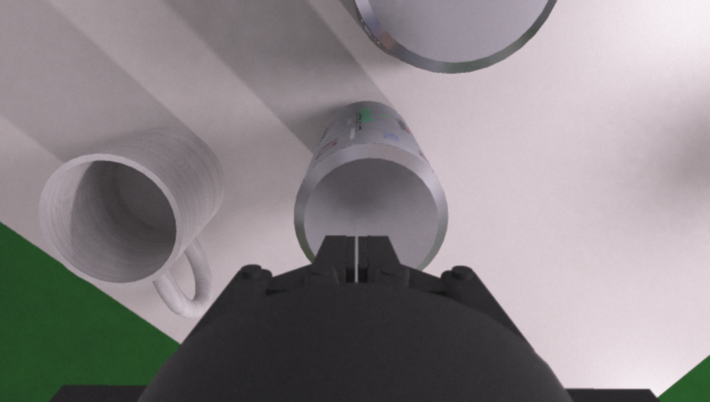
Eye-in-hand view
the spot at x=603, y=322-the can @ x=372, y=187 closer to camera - The can @ x=372, y=187.
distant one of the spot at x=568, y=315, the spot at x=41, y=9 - The spot at x=568, y=315.
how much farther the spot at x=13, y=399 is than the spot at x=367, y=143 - 106.0 centimeters.
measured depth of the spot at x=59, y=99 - 29.0 centimeters.
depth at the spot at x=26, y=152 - 30.0 centimeters.
